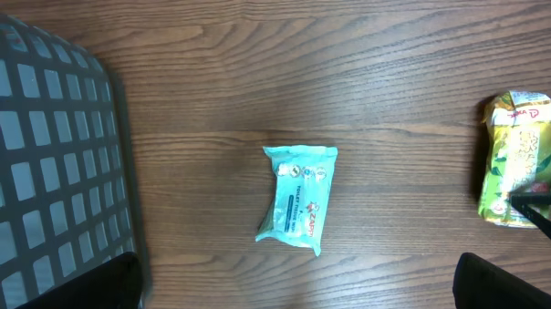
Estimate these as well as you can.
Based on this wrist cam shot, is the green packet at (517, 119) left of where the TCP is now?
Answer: No
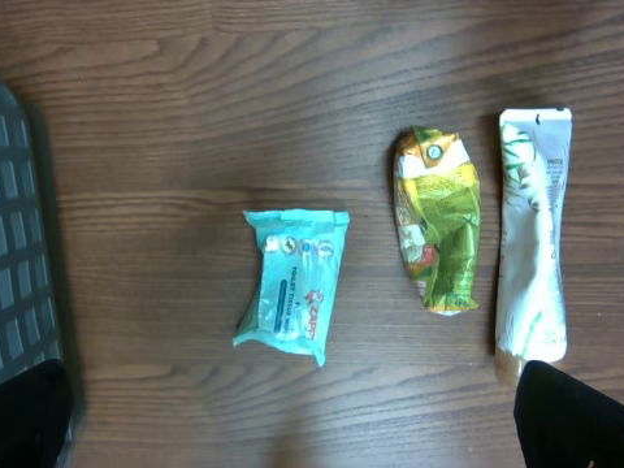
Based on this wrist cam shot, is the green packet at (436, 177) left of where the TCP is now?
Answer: No
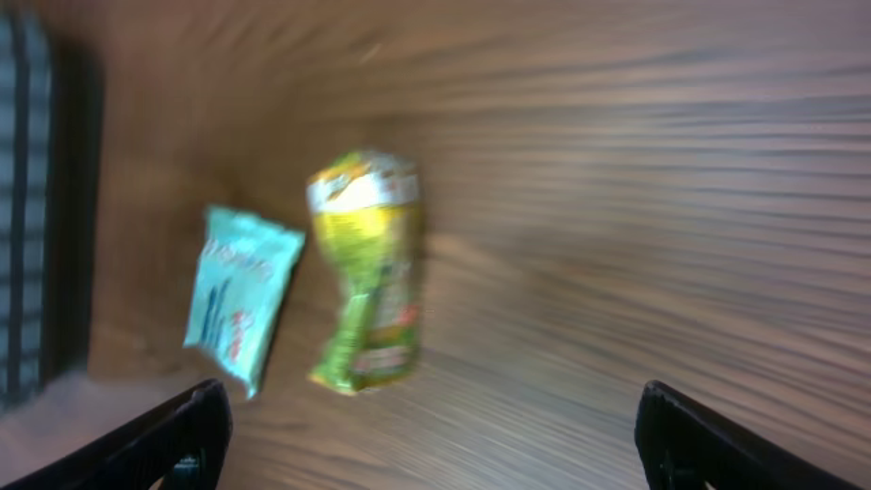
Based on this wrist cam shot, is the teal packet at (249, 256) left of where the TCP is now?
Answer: Yes
